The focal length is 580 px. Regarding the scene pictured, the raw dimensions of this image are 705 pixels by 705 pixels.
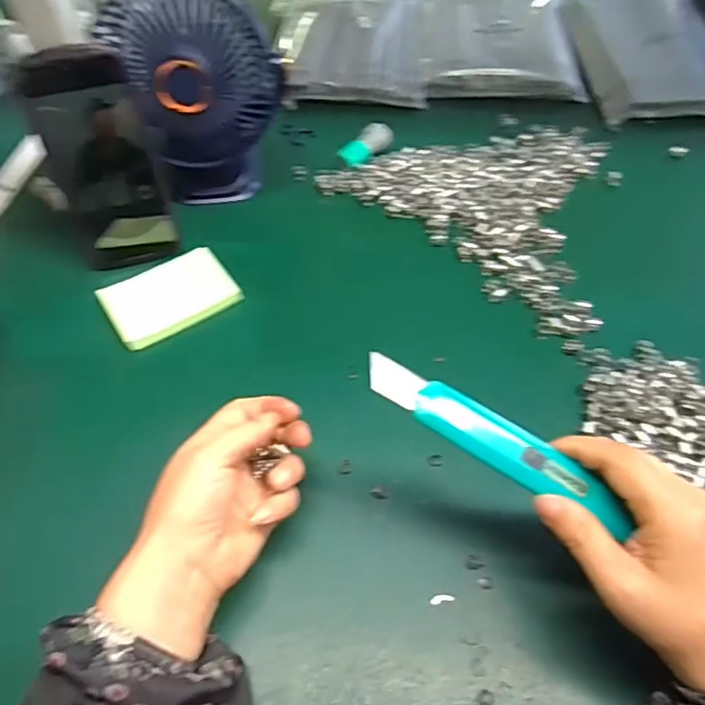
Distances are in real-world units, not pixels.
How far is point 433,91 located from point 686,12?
36.5 cm

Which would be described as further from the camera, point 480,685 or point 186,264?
point 186,264

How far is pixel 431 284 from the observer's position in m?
0.495

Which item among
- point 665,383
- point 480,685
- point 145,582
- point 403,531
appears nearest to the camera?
point 145,582

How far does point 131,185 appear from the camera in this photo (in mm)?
478

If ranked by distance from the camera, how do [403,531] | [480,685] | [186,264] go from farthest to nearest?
[186,264]
[403,531]
[480,685]

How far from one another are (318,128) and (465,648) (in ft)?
1.778

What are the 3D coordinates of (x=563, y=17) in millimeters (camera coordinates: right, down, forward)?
(280, -444, 795)

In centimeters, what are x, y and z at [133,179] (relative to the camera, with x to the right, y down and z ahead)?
(-17.7, -14.0, 47.5)

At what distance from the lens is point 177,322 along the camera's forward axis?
464 mm

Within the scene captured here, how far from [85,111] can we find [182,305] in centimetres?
15.5

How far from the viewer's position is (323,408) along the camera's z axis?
0.426m

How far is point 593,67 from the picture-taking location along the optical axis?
2.365ft

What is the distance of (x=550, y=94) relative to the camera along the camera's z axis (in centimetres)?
67.4

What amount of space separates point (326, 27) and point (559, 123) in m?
0.325

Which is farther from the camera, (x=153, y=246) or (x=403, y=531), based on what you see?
(x=153, y=246)

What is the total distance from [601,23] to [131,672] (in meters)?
0.874

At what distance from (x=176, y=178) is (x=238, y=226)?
0.079 meters

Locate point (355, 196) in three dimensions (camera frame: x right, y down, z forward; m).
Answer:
(0.003, -0.151, 0.572)

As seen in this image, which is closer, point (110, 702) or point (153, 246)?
point (110, 702)

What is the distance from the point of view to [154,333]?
1.499 ft

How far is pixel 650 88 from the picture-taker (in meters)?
0.671

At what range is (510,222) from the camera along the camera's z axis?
1.722 ft
